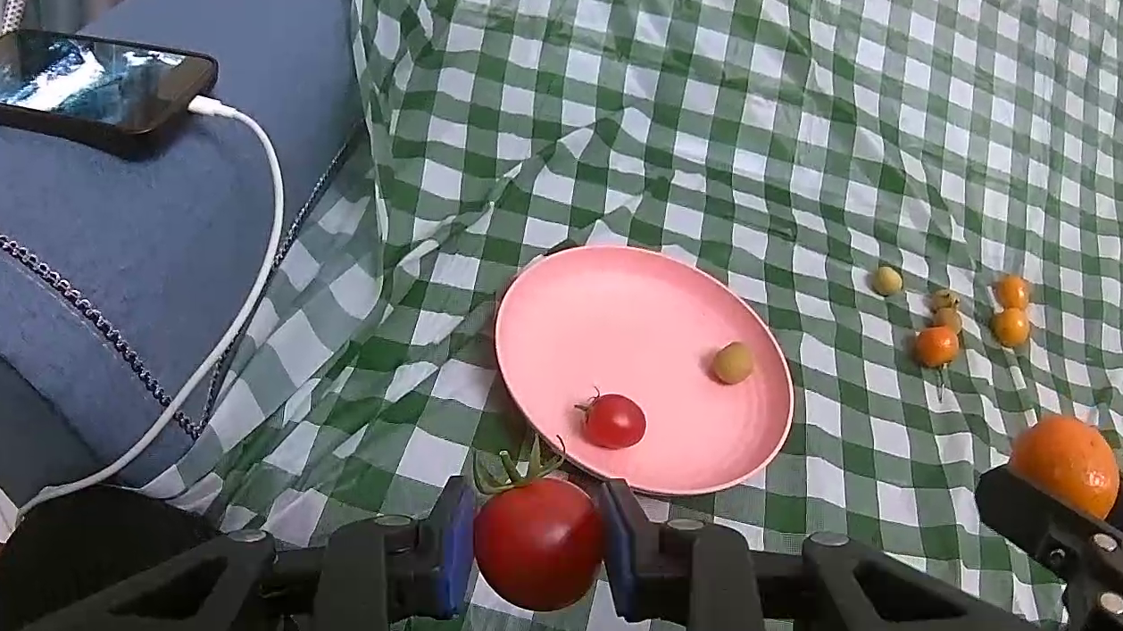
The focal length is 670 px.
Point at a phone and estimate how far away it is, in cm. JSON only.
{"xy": [100, 92], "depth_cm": 25.4}
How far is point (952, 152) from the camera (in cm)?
62.0
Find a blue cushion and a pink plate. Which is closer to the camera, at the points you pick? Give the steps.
Blue cushion: pixel (159, 241), depth ≈ 26.0 cm
Pink plate: pixel (605, 318), depth ≈ 45.8 cm
Comparison: 26.0 < 45.8
Closer to the camera: blue cushion
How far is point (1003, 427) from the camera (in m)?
0.469
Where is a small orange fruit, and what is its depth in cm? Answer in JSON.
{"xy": [1061, 454], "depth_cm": 14.2}
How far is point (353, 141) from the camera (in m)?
0.471
